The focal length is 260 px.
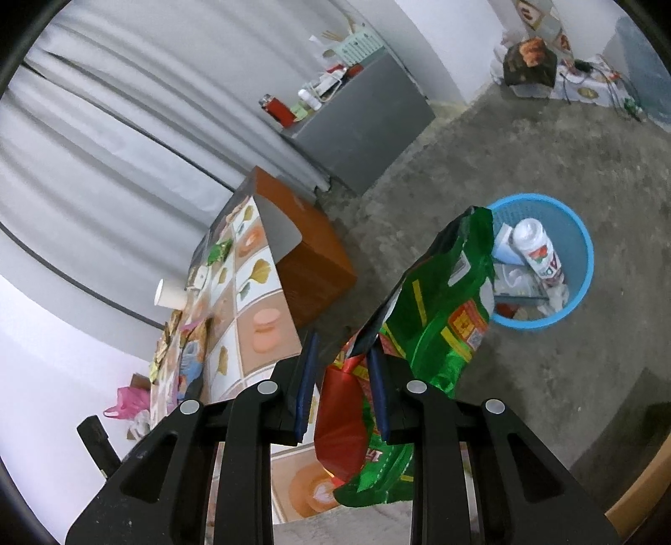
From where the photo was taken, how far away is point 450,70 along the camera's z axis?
0.761m

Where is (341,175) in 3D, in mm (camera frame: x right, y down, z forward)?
(4, -412, 1002)

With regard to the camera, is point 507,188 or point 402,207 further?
point 402,207

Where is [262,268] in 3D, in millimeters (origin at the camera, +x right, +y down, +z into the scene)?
(-113, -13, 368)

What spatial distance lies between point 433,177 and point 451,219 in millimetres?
213

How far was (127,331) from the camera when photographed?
1125mm

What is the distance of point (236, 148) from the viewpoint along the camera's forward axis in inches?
38.15

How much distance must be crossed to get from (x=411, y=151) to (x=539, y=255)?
823 millimetres

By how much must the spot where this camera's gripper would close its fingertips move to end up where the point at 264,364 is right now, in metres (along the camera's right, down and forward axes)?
(-0.082, 0.059, 0.132)

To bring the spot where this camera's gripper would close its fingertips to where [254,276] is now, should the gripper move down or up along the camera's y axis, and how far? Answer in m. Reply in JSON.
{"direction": "up", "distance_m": 0.037}

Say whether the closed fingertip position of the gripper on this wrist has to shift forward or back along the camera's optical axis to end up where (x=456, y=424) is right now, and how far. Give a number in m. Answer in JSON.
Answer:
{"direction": "back", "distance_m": 0.073}

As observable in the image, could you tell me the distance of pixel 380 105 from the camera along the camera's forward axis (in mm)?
867

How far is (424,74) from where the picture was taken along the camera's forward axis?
85.9 cm

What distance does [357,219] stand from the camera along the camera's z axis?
106.3 centimetres

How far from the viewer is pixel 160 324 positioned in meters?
1.323

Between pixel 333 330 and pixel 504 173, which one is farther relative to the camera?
pixel 333 330

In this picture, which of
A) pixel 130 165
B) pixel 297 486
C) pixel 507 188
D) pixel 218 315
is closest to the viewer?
pixel 297 486

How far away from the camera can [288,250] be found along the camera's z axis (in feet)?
2.254

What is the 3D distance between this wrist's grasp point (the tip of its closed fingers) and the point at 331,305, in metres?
0.838

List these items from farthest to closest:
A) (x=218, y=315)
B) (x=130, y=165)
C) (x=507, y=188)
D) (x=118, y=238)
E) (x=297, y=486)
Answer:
(x=118, y=238), (x=130, y=165), (x=507, y=188), (x=218, y=315), (x=297, y=486)

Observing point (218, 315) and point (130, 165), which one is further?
point (130, 165)

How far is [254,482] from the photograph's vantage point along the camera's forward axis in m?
0.040

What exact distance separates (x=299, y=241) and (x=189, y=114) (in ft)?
2.539

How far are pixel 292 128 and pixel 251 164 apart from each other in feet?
0.829

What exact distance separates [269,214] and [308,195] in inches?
28.68

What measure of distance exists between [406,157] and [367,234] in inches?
15.52

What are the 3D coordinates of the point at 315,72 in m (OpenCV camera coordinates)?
(-0.116, -0.982, 0.957)
